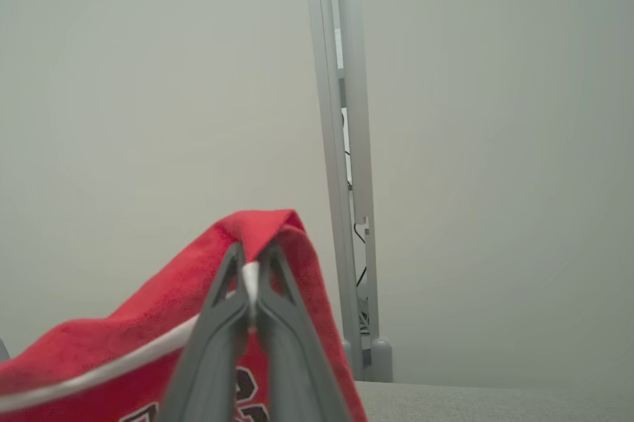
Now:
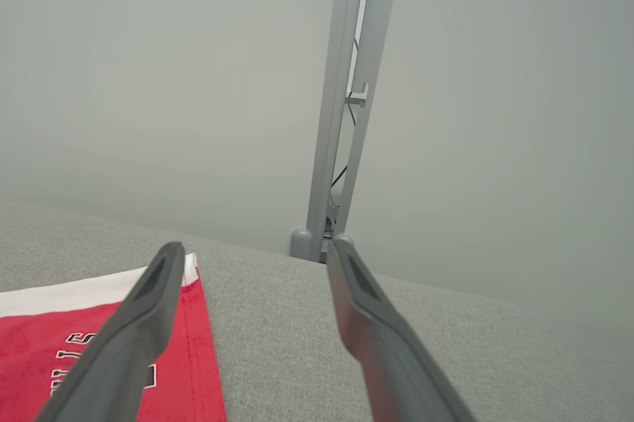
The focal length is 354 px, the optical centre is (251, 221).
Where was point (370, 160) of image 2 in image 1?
[385, 269]
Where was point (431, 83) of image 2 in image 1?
[418, 204]
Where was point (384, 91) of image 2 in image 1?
[381, 215]
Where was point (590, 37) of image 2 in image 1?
[535, 151]
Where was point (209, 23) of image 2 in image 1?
[231, 188]
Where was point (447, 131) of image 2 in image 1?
[443, 237]
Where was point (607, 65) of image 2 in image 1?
[557, 167]
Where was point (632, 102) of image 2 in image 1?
[589, 190]
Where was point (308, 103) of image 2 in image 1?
[322, 234]
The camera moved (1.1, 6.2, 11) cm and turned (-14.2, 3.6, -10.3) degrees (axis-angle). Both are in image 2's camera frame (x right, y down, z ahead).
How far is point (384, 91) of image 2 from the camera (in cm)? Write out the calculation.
Match in image 1: (381, 215)
Lens distortion: small
Corrected for the turn = (381, 215) rotated by (14.2, -3.6, 10.3) degrees = (366, 149)
Shift in y = 149 - 91 = 58 px
Pixels from centre = 149 - 221 = -72 px
Depth = (focal length × move down - pixels from centre × move ahead) / shift = (354 × 6.2 - (-72) × 11) / 58 = (2194.8 - (-792)) / 58 = 2986.8 / 58 = 51.5 cm
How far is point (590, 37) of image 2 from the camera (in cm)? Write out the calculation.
Match in image 1: (535, 151)
Lens distortion: too large to triangulate
Depth by eye ≈ 40.1 cm
